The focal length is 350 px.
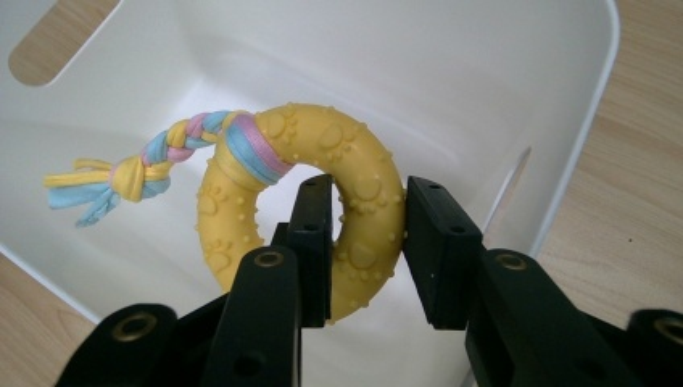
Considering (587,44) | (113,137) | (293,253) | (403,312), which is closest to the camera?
(293,253)

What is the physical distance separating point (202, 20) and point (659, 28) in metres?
0.357

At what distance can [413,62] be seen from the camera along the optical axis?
0.221 meters

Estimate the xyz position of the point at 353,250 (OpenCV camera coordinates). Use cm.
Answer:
(0.4, 1.6, 9.7)

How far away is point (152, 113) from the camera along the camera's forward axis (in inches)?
11.04

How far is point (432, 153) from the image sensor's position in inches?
10.15

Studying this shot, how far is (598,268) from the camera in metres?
0.227

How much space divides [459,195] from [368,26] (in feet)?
0.421

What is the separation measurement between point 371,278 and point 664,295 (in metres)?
0.233

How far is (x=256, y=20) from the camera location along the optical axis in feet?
0.870

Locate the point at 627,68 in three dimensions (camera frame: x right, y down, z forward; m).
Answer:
(0.220, -0.096, 0.267)

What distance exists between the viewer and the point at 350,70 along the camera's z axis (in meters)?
0.260

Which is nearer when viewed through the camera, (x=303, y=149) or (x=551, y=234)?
(x=303, y=149)

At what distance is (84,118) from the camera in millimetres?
236

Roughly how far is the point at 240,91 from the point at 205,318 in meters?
0.256

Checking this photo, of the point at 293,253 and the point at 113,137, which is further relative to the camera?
the point at 113,137

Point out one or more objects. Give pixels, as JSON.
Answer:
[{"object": "ring toy", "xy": [368, 220]}]

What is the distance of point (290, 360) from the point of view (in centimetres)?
4.9
